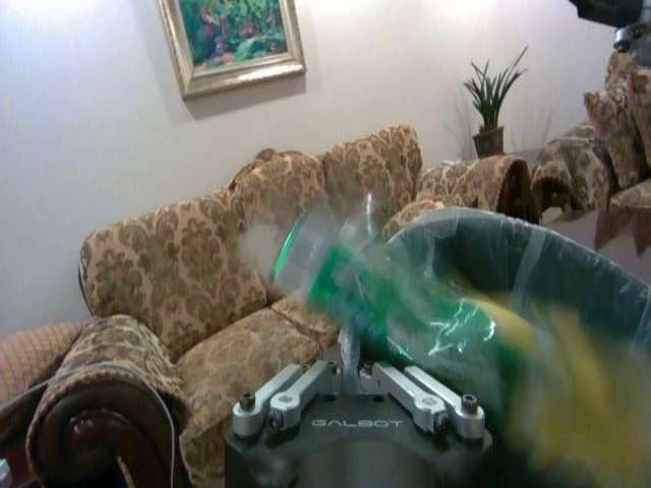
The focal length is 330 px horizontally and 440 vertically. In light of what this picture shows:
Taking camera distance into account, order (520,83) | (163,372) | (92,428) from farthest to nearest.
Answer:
(520,83), (163,372), (92,428)

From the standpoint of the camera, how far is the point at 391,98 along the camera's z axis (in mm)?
2585

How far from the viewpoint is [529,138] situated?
3461 mm

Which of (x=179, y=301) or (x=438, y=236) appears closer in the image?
(x=438, y=236)

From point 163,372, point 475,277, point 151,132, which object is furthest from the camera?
point 151,132

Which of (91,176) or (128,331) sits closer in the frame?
(128,331)

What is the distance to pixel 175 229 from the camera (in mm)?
1584

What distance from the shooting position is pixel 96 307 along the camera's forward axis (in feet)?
4.654

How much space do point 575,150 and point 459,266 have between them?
1794 millimetres

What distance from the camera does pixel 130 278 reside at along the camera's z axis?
147.2cm

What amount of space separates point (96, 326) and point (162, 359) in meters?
0.276

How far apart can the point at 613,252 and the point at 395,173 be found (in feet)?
4.333

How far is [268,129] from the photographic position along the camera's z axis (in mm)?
2107

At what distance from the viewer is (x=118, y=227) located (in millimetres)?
1474

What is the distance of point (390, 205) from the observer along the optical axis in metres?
2.091

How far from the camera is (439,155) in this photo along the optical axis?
9.310 feet

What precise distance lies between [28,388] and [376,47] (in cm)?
246.5

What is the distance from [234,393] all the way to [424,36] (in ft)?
8.464

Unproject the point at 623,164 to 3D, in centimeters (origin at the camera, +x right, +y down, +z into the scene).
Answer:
(142.0, -30.1, 159.3)

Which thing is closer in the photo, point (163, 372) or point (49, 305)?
point (163, 372)

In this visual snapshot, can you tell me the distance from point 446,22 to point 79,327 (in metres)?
3.048

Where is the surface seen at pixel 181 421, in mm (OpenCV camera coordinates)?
(-482, 425, 1071)

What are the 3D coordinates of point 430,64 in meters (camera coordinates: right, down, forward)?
(0.849, -1.151, 2.774)
